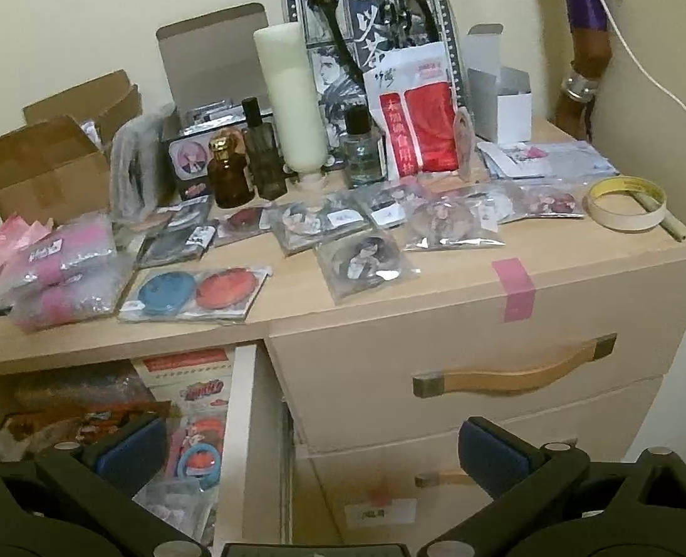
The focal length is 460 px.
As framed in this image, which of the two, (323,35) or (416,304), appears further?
(323,35)

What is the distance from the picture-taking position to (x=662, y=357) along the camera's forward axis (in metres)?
0.520

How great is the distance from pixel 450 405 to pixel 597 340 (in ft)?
0.612

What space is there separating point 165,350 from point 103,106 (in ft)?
1.442

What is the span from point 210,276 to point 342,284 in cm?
12.5

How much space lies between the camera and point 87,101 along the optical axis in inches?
23.43

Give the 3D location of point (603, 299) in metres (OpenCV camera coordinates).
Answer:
(0.273, 0.017, 0.440)

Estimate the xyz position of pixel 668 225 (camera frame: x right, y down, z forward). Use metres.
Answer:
(0.381, -0.069, 0.454)

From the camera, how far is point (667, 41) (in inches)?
16.67

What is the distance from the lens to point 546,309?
16.91 inches

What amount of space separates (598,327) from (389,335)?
0.246 meters

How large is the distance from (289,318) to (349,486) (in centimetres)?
26.5

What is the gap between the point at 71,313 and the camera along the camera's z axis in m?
0.398

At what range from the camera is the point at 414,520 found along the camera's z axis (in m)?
0.603

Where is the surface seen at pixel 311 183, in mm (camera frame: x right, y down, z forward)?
(-37, -115, 557)

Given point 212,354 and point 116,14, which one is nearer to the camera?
point 212,354

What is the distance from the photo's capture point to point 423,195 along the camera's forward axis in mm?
502

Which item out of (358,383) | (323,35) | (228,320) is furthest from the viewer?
(323,35)

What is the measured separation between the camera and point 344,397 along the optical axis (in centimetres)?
44.0

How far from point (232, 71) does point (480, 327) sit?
1.617ft

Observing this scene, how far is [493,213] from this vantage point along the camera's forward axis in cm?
46.4

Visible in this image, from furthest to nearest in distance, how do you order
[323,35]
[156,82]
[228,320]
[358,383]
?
[156,82] > [323,35] > [358,383] > [228,320]

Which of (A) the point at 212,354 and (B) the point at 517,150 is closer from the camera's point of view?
(A) the point at 212,354
